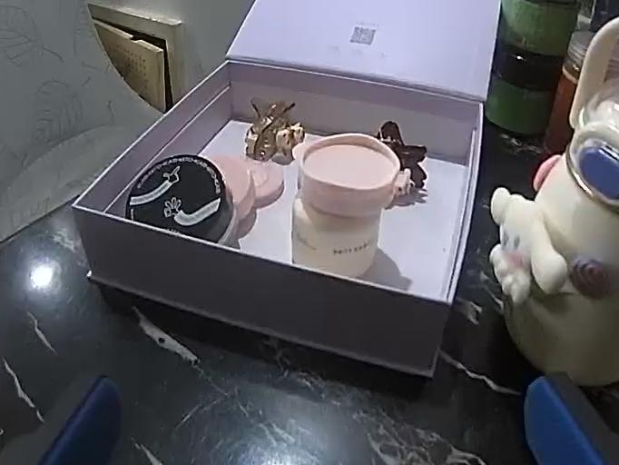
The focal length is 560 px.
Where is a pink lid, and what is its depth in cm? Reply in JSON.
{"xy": [349, 173], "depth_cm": 31.4}
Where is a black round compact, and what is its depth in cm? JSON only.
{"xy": [178, 193], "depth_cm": 33.4}
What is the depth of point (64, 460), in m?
0.08
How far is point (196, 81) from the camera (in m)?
1.01
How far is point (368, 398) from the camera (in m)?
0.29
